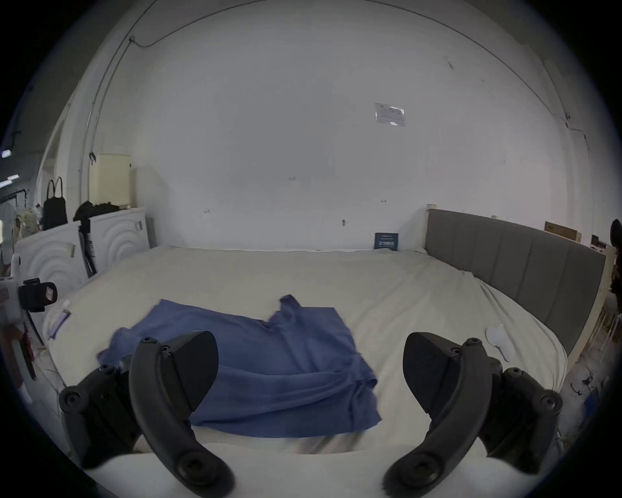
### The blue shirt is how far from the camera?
about 31.8 cm

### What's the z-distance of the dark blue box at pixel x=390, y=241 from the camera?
about 122.1 cm

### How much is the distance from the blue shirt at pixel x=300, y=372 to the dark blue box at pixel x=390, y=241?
about 111.6 cm

